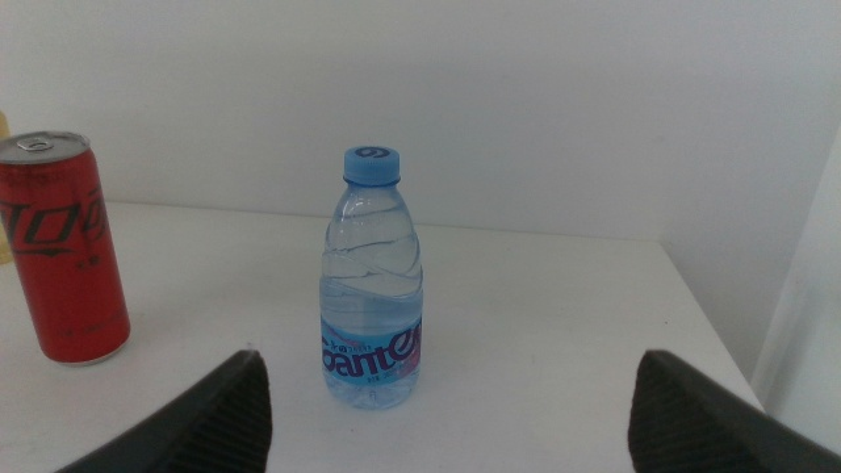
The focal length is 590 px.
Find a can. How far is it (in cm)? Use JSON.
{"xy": [61, 250], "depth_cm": 36.8}
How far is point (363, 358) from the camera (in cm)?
35.5
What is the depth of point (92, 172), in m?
0.371
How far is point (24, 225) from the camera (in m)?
0.355
